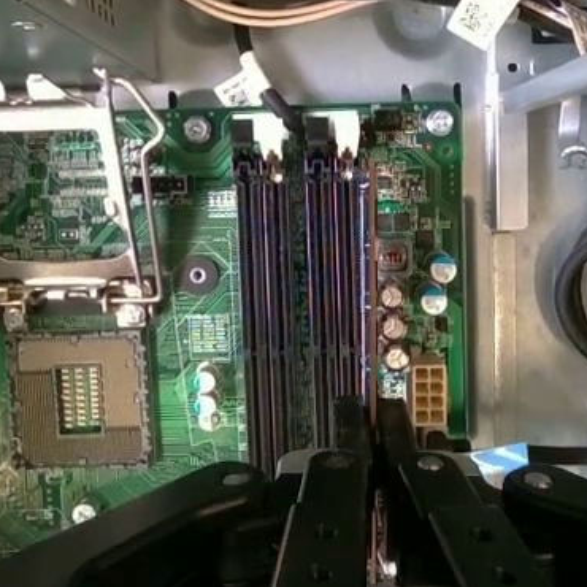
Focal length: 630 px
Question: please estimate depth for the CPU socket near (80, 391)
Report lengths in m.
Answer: 0.189 meters

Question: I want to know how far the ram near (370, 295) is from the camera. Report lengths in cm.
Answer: 18.1 centimeters

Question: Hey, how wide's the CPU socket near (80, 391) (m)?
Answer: 0.040 meters

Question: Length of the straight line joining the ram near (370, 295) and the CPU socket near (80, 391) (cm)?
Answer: 9.3 centimeters

